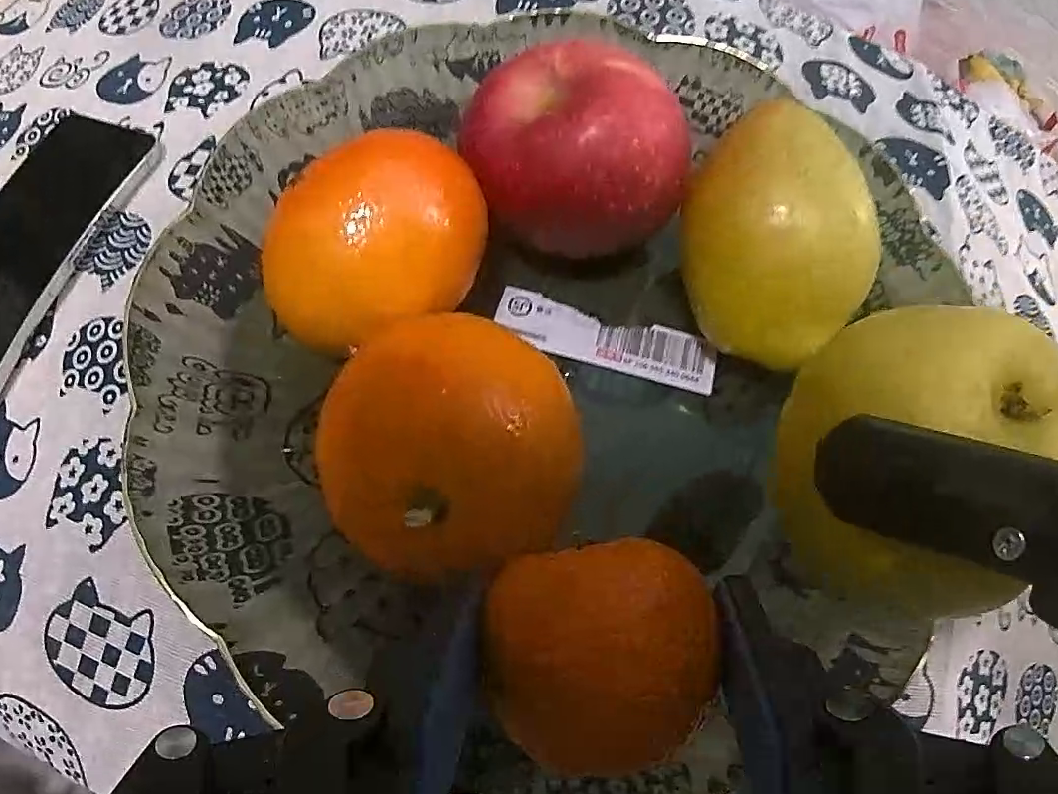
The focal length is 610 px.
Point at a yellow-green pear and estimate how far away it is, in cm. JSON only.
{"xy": [780, 244], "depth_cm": 15.3}
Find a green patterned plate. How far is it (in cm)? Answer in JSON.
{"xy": [201, 316], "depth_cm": 16.7}
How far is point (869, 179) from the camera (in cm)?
18.2
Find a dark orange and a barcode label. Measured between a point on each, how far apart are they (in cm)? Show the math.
Dark orange: at (600, 645), depth ≈ 9.4 cm
Barcode label: at (610, 343), depth ≈ 19.7 cm
Difference across the image ≈ 6.3 cm
Depth difference = 19.7 − 9.4 = 10.3 cm
Distance = √(difference across the image² + depth difference²) = √(6.3² + 10.3²) = 12.1 cm
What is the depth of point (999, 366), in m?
0.090
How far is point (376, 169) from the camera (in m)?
0.137
